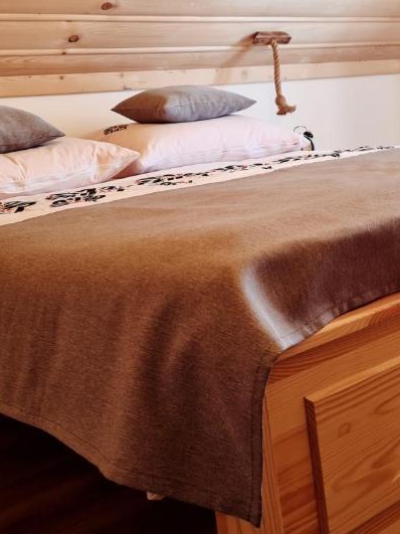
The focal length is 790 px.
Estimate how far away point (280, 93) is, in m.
3.63
